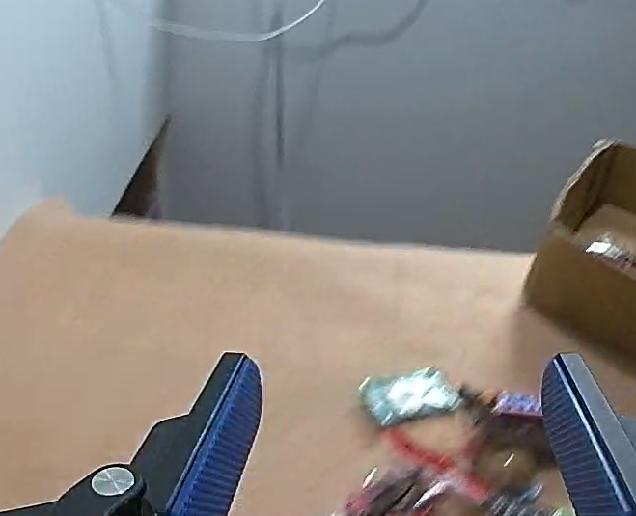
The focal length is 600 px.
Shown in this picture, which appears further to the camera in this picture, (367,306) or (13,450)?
(367,306)

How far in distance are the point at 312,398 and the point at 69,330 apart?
0.453 ft

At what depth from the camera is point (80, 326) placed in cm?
31.1

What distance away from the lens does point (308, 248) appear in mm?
380

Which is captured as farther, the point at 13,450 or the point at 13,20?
the point at 13,20

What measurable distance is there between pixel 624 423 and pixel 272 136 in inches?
29.01

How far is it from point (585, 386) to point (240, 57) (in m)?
0.697

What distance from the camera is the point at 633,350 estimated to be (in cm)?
31.8

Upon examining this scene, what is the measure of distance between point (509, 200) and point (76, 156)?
59.5cm

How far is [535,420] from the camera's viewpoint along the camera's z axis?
0.835 ft

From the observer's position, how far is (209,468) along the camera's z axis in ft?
0.294

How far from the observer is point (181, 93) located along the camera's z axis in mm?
756

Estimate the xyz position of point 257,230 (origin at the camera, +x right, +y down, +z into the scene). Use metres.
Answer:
(-0.091, -0.041, 0.884)

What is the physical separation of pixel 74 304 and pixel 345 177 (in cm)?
54.8

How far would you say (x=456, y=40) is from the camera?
0.687 m

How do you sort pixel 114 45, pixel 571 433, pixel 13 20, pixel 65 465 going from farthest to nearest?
pixel 114 45 → pixel 13 20 → pixel 65 465 → pixel 571 433

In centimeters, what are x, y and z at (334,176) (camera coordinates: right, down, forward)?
(2.2, -11.4, 82.1)

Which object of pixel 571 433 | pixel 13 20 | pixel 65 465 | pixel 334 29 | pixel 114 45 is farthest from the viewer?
pixel 334 29

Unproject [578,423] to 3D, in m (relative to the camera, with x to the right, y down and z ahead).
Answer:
(0.043, 0.029, 0.091)

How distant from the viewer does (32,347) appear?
29.5 cm

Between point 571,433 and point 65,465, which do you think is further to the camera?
point 65,465

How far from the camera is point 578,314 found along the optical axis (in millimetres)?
334

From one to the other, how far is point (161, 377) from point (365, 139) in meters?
0.555
